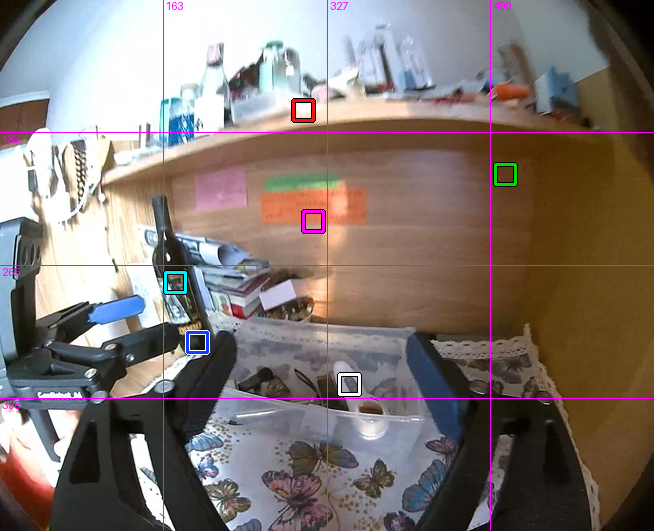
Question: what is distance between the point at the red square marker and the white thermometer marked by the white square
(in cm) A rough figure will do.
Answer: Approximately 32 centimetres

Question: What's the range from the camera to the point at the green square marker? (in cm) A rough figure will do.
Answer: Approximately 31 centimetres

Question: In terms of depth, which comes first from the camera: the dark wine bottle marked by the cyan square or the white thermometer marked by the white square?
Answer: The white thermometer

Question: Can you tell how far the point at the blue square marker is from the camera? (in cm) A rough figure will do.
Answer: Approximately 41 centimetres

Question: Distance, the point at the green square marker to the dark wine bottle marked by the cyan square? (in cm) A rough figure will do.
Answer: Approximately 57 centimetres

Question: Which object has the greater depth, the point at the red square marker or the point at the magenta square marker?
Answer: The point at the magenta square marker

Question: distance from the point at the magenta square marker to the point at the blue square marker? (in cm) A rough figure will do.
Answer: Approximately 31 centimetres

